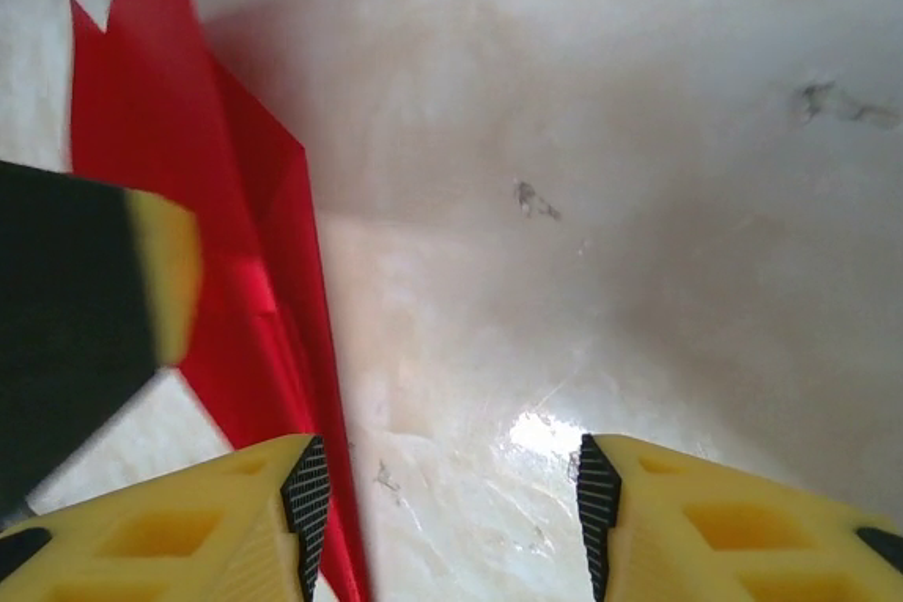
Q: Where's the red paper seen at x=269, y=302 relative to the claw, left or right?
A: Left
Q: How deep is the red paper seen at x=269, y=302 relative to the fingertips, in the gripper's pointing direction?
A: 7.2 cm
